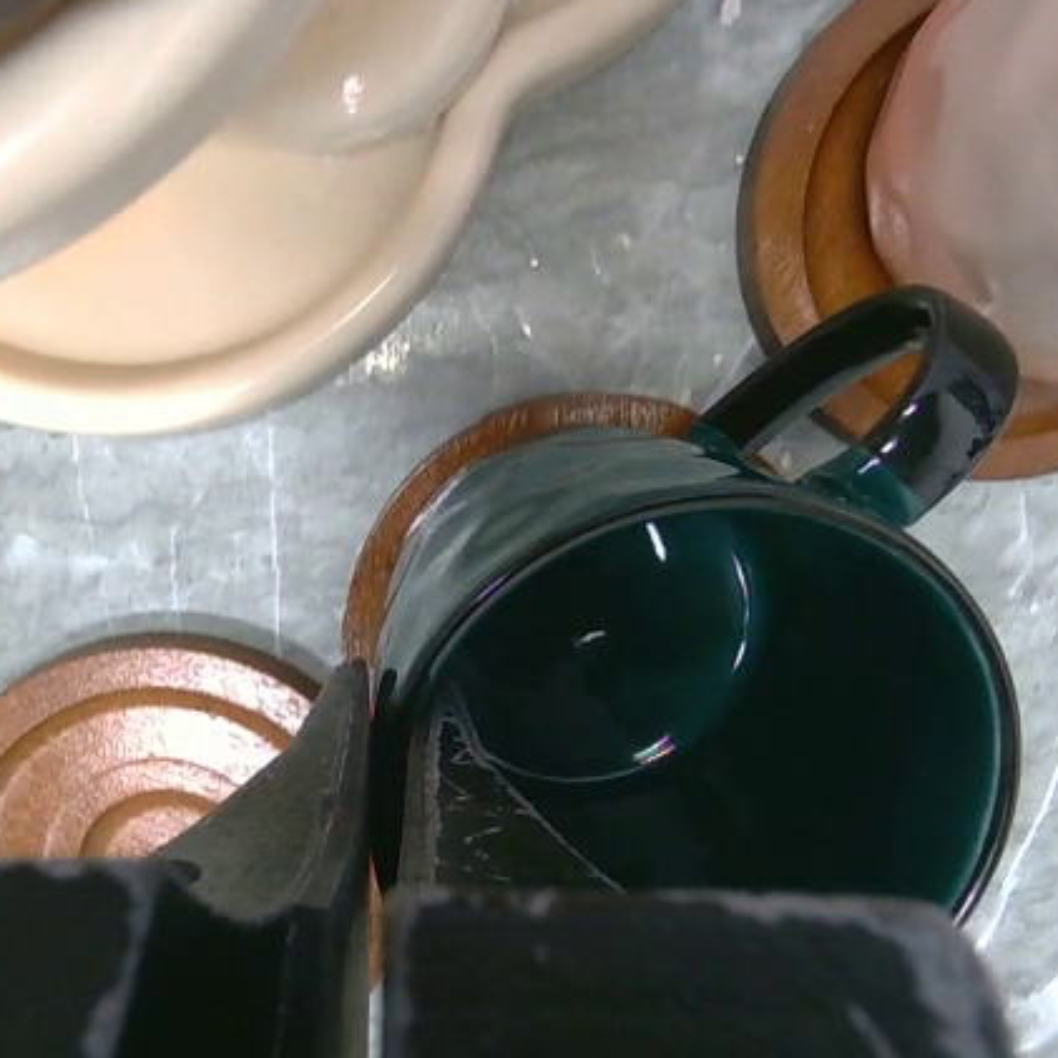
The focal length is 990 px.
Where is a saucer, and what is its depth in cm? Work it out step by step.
Location: (252, 275)
Edge pixels: (253, 130), (370, 344)
Apparent size = sqrt((370 - 253)^2 + (344 - 130)^2) = 244 px
Actual size ≈ 4.7 cm
Depth = focal length * actual size / apparent size = 990 * 4.7 / 244 = 19.1 cm
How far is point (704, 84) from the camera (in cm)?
20.6
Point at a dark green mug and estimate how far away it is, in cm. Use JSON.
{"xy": [737, 687], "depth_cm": 19.3}
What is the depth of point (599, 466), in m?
0.14
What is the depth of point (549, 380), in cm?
21.6
